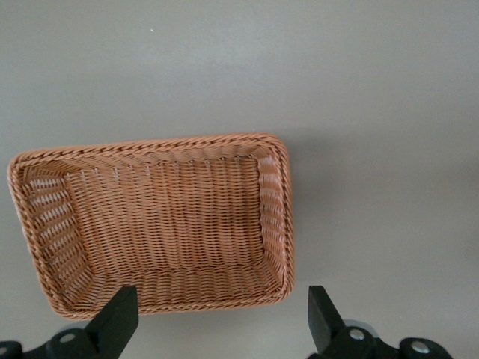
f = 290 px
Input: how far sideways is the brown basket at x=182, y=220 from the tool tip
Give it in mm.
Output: That's 78 millimetres to the left.
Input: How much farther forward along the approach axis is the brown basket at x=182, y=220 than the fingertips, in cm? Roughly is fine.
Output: 26 centimetres more.
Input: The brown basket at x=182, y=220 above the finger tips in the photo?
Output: Yes.
